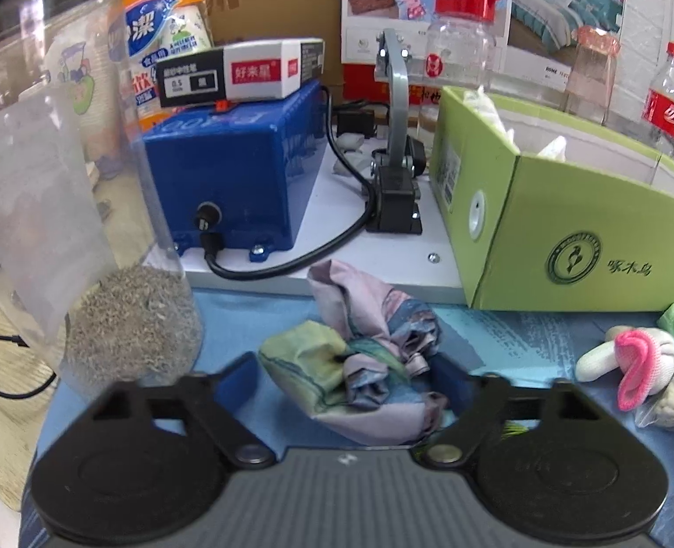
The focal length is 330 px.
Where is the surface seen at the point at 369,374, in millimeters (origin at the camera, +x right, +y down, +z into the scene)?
(12, 36, 112)

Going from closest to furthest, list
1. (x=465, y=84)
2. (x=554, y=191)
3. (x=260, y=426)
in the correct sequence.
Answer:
(x=554, y=191) → (x=260, y=426) → (x=465, y=84)

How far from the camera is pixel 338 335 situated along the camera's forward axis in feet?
0.411

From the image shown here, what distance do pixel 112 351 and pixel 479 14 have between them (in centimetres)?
34.3

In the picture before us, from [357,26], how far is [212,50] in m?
0.215

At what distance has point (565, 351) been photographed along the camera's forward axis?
6.15 inches

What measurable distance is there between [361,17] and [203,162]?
0.281 m

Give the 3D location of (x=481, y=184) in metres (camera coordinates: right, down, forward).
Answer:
(0.071, -0.045, 0.147)

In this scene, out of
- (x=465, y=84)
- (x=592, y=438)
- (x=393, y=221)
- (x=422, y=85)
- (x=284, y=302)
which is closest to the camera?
(x=592, y=438)

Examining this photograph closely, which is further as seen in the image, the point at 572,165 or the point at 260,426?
the point at 260,426

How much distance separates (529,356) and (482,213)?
85 millimetres

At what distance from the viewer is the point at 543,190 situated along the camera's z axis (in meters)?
0.114

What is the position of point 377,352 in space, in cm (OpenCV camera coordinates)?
(1.5, 3.0, 12.3)

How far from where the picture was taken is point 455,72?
0.233 m

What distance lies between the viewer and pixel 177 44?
0.269m

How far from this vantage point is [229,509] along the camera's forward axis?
4.2 centimetres

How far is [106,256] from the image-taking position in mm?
94

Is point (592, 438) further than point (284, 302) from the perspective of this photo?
No

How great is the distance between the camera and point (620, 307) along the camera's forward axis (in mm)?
154

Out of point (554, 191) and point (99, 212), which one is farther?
point (554, 191)

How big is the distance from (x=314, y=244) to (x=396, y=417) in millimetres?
128

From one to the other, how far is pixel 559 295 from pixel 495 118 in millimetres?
126

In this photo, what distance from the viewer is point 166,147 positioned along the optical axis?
0.520 feet
